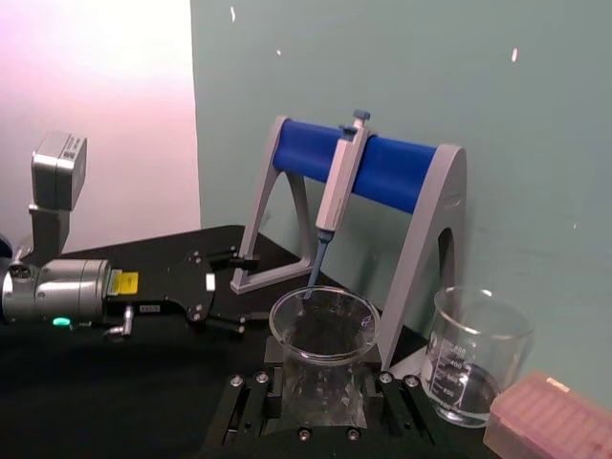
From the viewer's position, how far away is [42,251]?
0.287m

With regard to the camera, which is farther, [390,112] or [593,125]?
[390,112]

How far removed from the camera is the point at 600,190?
334mm

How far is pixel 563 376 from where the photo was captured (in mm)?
386

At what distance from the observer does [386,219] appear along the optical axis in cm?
54.7

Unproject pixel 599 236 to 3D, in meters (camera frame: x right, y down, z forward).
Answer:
(0.269, 0.006, 0.340)

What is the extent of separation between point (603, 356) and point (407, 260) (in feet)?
0.671

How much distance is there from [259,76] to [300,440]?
0.736m

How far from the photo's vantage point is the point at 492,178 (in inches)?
16.14

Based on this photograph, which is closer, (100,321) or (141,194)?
(100,321)

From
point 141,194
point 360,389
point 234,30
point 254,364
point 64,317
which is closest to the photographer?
point 360,389

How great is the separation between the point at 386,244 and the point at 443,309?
0.551 feet

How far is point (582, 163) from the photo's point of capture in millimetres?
340

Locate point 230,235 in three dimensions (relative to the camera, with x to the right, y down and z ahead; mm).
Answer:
(-157, 13, 812)

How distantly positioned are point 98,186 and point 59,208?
31.61 inches

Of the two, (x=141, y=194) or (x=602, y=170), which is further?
(x=141, y=194)

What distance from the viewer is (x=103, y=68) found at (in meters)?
0.878

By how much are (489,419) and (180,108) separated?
0.963m

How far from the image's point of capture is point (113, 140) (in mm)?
946

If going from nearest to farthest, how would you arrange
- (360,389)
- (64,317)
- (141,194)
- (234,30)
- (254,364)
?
(360,389) → (64,317) → (254,364) → (234,30) → (141,194)

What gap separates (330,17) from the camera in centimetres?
56.2

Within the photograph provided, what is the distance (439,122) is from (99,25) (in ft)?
2.661

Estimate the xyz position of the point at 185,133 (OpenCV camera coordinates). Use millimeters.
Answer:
(-323, -265, 1032)
